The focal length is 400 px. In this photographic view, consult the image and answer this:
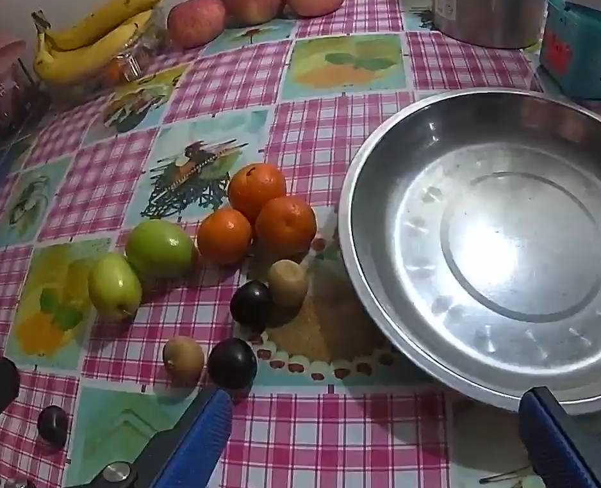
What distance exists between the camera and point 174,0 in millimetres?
487

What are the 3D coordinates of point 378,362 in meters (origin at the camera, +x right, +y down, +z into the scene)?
(0.042, 0.065, 0.206)

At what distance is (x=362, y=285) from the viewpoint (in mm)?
196

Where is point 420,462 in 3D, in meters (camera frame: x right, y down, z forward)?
(0.057, 0.109, 0.168)

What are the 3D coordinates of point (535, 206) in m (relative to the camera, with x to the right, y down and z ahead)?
(0.158, -0.029, 0.233)

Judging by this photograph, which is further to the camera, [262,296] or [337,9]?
[337,9]

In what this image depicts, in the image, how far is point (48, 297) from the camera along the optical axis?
0.298 m

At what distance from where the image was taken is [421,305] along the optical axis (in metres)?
0.215

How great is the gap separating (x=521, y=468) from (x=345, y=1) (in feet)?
1.782

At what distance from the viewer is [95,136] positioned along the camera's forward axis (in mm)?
408

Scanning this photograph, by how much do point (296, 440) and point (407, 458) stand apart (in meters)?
0.060

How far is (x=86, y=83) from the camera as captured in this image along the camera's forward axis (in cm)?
46.2

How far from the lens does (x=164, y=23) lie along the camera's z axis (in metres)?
0.483

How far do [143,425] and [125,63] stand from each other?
1.428 ft

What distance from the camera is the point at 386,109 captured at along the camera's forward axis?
313 millimetres

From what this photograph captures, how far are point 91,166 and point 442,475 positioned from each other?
420 mm

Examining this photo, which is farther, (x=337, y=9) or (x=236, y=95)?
(x=337, y=9)

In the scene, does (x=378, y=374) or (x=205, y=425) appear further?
(x=378, y=374)

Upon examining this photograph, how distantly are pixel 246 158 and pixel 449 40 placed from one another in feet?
0.837

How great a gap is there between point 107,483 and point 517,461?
18.4 cm

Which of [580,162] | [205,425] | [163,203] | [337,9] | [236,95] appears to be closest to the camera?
[205,425]

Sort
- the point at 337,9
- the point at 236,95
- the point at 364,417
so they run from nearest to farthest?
the point at 364,417 < the point at 236,95 < the point at 337,9

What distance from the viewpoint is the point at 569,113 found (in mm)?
235
